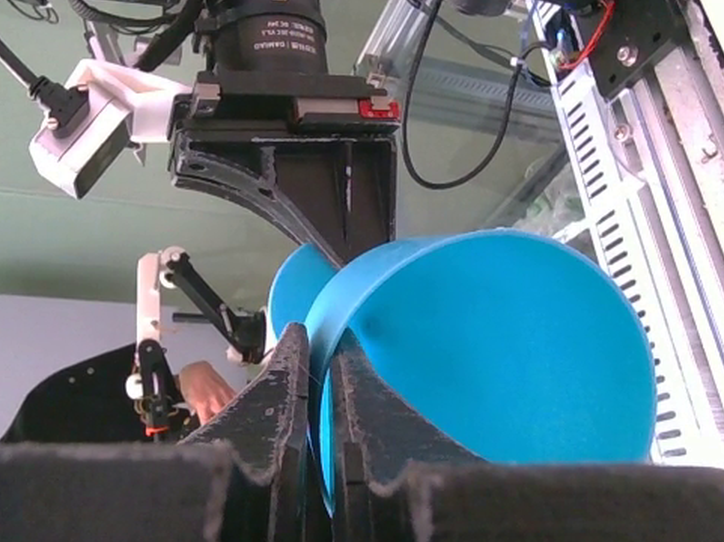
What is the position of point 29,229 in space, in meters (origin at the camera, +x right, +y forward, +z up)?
(-0.936, 1.595, 0.117)

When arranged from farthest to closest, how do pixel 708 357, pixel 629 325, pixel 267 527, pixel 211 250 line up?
pixel 211 250 → pixel 708 357 → pixel 629 325 → pixel 267 527

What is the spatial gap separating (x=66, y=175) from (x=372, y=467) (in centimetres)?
20.6

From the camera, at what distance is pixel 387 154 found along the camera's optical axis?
0.921 feet

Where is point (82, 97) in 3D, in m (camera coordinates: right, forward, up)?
(-0.113, 0.230, 0.070)

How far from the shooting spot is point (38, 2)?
2.489 feet

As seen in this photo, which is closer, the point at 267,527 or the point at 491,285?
the point at 267,527

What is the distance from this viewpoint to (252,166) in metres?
0.252

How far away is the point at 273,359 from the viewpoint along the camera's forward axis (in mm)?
117

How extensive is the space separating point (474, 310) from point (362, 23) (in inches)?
33.62

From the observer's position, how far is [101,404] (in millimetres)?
1036

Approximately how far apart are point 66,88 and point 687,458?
1.274ft

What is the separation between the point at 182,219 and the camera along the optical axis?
5.367 ft

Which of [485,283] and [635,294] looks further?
[635,294]

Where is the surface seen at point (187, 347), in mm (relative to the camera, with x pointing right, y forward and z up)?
(-469, 1553, -204)

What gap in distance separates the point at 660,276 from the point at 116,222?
1507 mm

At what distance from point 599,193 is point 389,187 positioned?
0.230m

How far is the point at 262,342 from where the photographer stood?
1.018 metres

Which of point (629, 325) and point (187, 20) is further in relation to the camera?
point (187, 20)

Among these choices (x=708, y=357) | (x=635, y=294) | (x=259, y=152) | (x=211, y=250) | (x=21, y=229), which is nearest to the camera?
(x=259, y=152)

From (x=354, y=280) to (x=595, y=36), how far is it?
15.40 inches

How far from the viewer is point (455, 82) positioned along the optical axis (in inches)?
40.19

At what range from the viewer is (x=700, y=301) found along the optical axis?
36.2 centimetres
